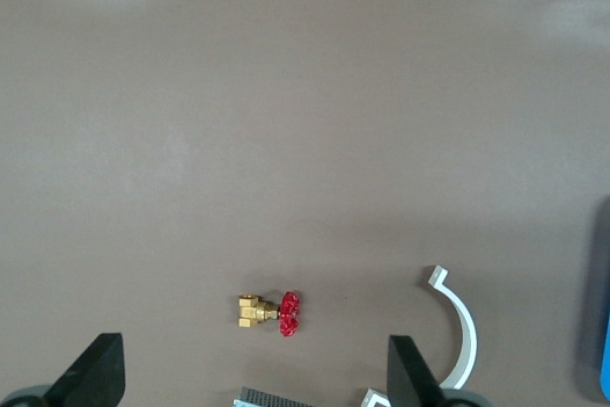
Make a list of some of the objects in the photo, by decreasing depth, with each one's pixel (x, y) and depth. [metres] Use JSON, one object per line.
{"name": "white curved handle", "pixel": [464, 365], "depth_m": 0.539}
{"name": "brass valve", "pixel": [254, 311], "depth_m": 0.538}

